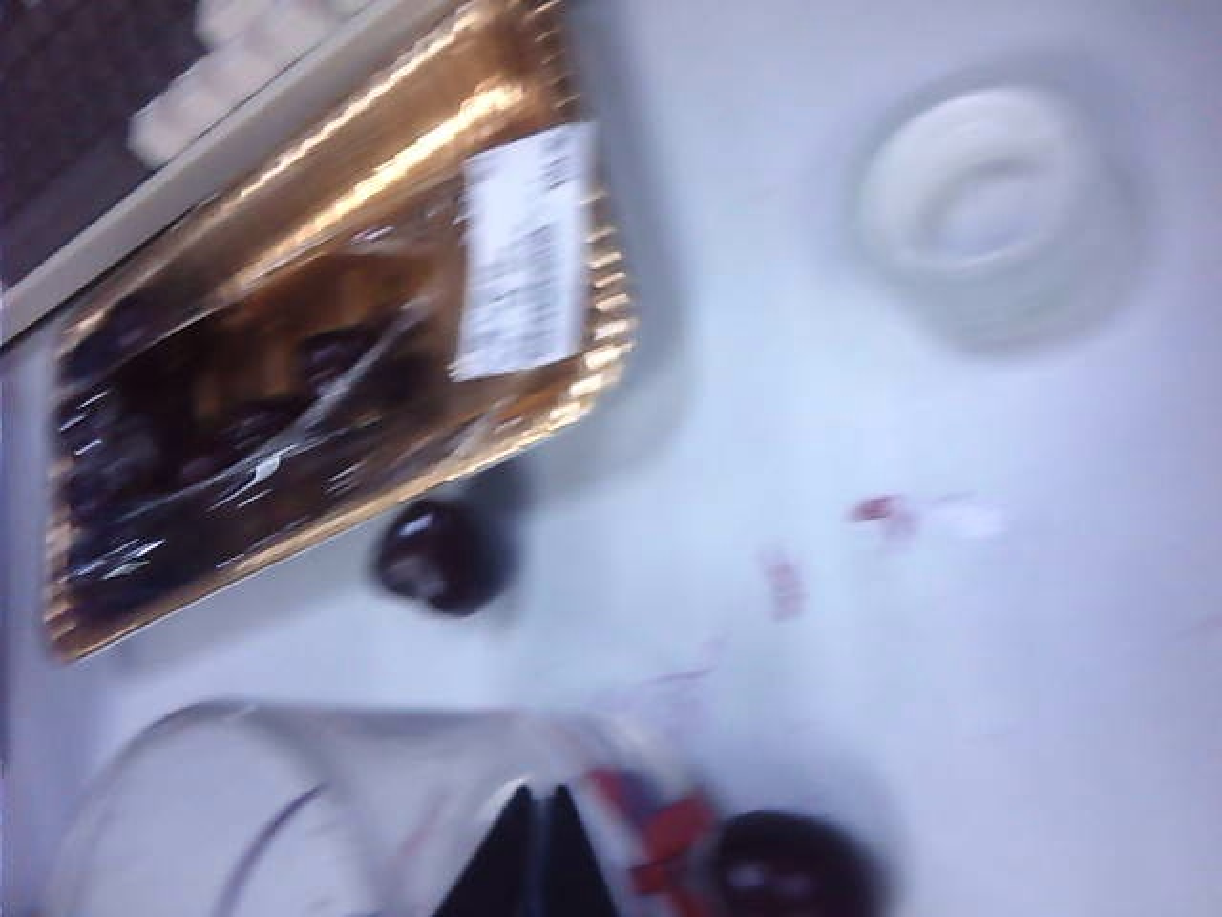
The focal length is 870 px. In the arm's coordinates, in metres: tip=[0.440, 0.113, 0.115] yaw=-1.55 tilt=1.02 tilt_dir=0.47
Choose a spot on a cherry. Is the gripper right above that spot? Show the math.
Cherry: at (793, 870)
Where the gripper would land: (836, 783)
Gap right in the image: about -0.001 m
Gap up in the image: about -0.013 m
Image right, in the arm's axes = (cos(yaw), sin(yaw)) = (cos(-1.55), sin(-1.55)) = (0.021, -1.000)
Image up, in the arm's axes = (-sin(yaw), cos(yaw)) = (1.000, 0.021)
Move = gap right * image right + gap up * image up = -0.001 * (0.021, -1.000) + (-0.013) * (1.000, 0.021) = (-0.013, 0.001) m
Goal = tip + move = (0.440, 0.113) + (-0.013, 0.001) = (0.427, 0.114) m
Length of the move = sqrt((-0.013)^2 + 0.001^2) = 0.013 m
Lined up (within 0.02 m)? 0.013 < 0.02, so yes
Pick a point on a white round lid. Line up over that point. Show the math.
White round lid: at (993, 201)
Where the gripper would land: (836, 783)
Gap right in the image: about 0.039 m
Gap up in the image: about 0.106 m
Image right, in the arm's axes = (cos(yaw), sin(yaw)) = (cos(-1.55), sin(-1.55)) = (0.021, -1.000)
Image up, in the arm's axes = (-sin(yaw), cos(yaw)) = (1.000, 0.021)
Move = gap right * image right + gap up * image up = 0.039 * (0.021, -1.000) + 0.106 * (1.000, 0.021) = (0.107, -0.037) m
Goal = tip + move = (0.440, 0.113) + (0.107, -0.037) = (0.547, 0.076) m
Length of the move = sqrt(0.107^2 + (-0.037)^2) = 0.113 m
Lined up before moving (within 0.02 m)? 0.113 >= 0.02, so no
